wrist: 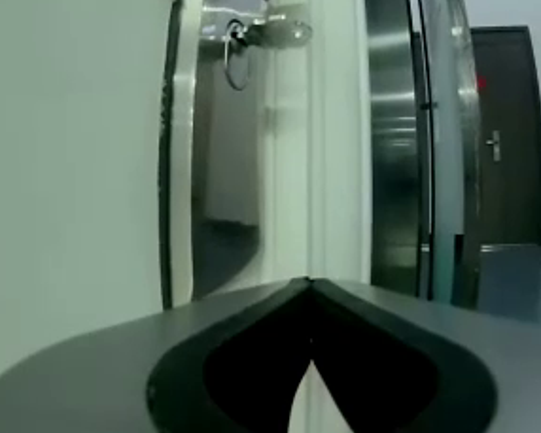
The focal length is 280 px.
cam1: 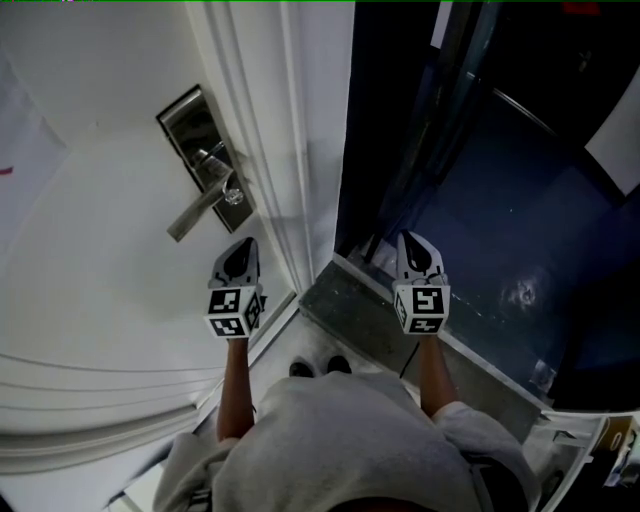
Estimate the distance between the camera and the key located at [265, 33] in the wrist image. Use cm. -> 13.2 centimetres
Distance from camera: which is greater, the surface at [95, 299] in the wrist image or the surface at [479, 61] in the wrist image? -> The surface at [479, 61] in the wrist image
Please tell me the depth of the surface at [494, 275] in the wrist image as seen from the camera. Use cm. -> 206.3 centimetres
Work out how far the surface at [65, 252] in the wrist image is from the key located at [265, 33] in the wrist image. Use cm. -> 13.5 centimetres
